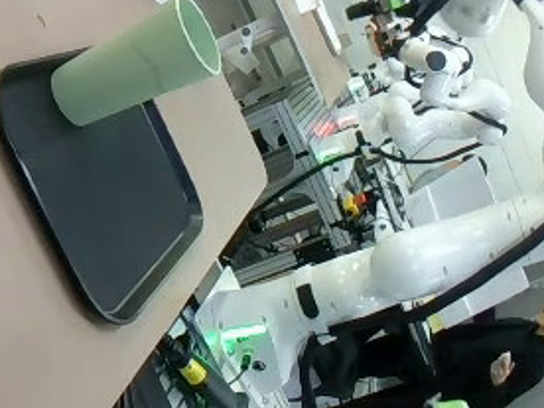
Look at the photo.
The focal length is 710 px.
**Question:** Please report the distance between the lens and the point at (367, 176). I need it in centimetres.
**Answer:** about 307.2 centimetres

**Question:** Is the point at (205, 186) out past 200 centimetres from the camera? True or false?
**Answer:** false

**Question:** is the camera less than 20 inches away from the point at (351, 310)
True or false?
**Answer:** false

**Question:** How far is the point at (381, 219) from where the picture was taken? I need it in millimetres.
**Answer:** about 2943 millimetres

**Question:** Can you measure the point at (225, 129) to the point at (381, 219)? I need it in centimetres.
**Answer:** about 185.8 centimetres

